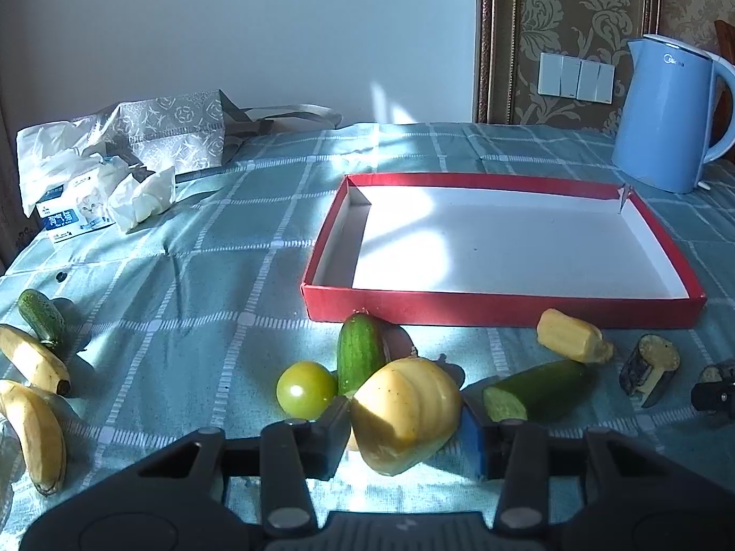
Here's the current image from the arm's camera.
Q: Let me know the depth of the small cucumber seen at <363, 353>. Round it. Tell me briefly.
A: About 22 centimeters.
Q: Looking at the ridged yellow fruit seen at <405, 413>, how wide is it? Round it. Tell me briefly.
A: Probably around 4 centimeters.
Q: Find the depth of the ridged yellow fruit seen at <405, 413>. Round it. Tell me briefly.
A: Estimated at 14 centimeters.
